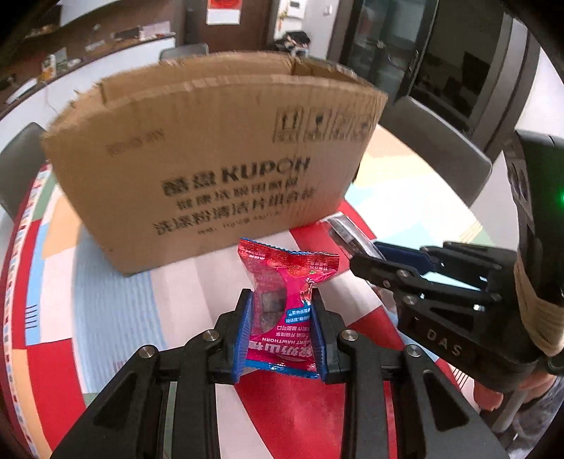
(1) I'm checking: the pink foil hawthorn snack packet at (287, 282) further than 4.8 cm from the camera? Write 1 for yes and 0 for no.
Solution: 1
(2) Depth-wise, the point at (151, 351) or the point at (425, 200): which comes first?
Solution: point at (151, 351)
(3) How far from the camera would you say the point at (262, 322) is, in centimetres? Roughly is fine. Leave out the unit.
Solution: 10
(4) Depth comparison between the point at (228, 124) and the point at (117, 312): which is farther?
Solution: point at (117, 312)
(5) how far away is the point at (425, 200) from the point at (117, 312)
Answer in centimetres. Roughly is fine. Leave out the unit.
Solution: 43
